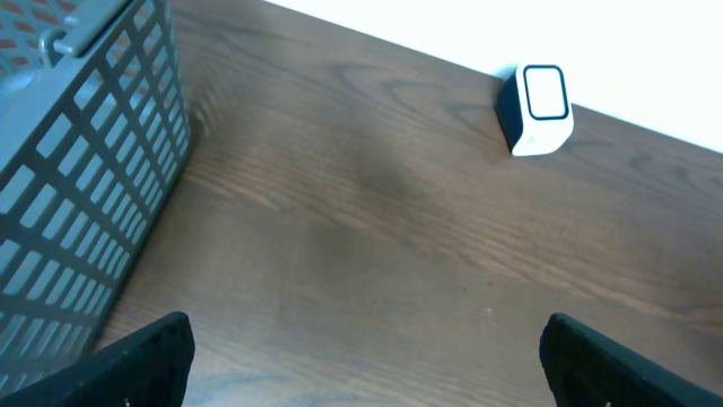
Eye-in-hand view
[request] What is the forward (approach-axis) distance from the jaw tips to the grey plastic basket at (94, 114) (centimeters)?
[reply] Around 16.5 cm.
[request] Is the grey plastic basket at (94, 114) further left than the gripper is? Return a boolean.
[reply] True
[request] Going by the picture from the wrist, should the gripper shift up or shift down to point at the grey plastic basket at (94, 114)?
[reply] Up.
